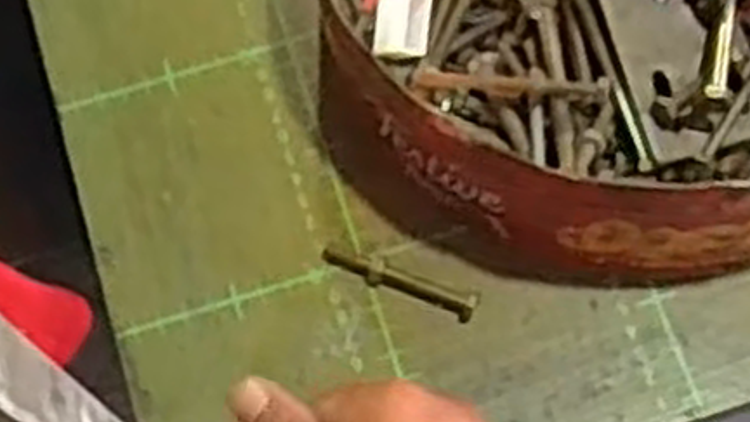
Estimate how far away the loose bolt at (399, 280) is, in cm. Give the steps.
Endpoints: (321, 252), (474, 312)
Real size ≈ 6.2 cm
Size in the image = √((474 - 321)² + (312 - 252)²) = 164 px
Focal length ≈ 1340 px
Depth = focal length × real size / size in the image = 1340 × 6.2 / 164 = 50.7 cm
